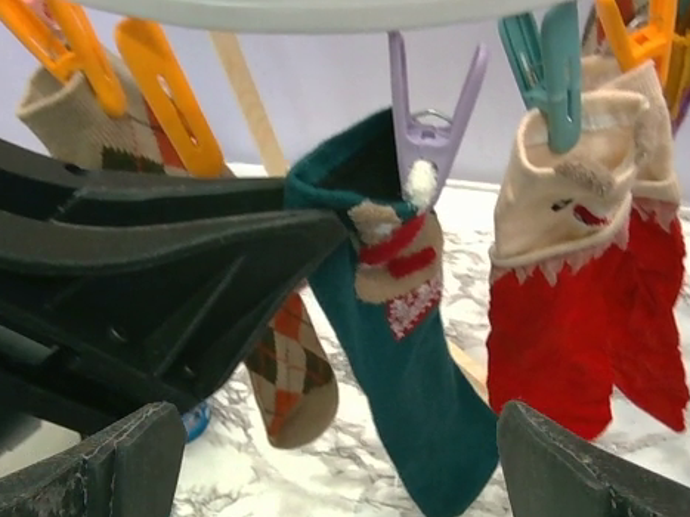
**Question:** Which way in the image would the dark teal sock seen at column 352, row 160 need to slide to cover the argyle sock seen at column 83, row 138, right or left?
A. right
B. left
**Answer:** B

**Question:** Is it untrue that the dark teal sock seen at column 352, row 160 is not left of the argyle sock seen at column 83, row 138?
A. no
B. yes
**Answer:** A

